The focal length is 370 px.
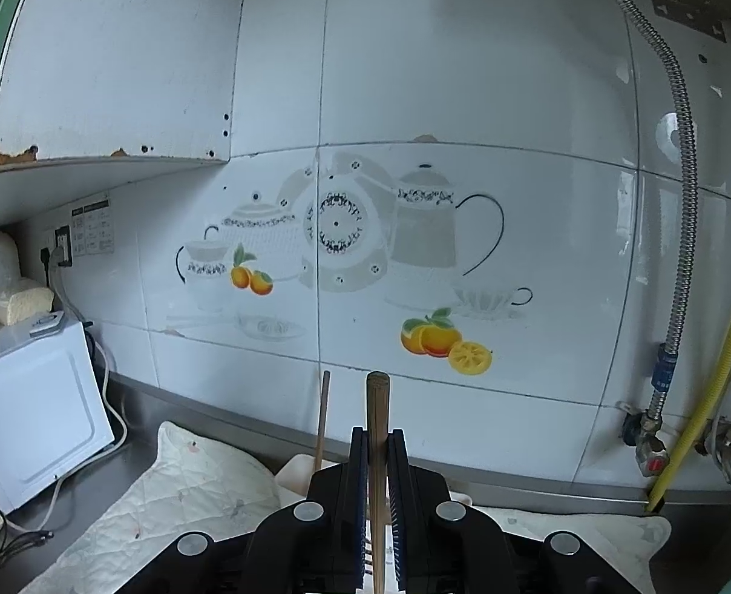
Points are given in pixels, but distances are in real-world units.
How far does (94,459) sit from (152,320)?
0.31m

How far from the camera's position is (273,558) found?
58 millimetres

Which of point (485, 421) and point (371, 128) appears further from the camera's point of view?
point (485, 421)

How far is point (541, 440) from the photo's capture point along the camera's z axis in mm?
366

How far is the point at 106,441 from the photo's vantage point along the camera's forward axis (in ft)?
1.77

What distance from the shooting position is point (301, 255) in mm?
418

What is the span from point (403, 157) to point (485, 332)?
19.6 cm

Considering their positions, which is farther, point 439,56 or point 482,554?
point 439,56

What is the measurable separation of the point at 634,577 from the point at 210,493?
62.8 cm

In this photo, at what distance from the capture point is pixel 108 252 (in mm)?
549

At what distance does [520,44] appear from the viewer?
28.7 cm

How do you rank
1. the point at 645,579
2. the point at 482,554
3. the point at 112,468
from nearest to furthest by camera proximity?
the point at 482,554 < the point at 645,579 < the point at 112,468

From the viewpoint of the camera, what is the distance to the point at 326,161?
0.38 metres

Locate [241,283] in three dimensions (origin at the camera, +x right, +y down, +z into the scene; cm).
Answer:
(-15.7, -1.9, 45.7)

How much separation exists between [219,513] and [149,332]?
31.5cm

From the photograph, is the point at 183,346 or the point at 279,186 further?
the point at 183,346

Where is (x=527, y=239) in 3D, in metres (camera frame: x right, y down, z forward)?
(0.154, -0.058, 0.331)

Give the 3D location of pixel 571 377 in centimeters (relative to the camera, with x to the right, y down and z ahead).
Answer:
(21.6, 7.8, 34.1)

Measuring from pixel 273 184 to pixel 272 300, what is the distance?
14.0cm

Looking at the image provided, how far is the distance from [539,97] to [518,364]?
0.27 meters

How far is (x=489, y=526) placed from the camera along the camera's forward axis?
6.7 centimetres

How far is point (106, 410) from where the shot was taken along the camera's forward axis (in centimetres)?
56.6

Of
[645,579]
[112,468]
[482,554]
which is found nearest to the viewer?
[482,554]
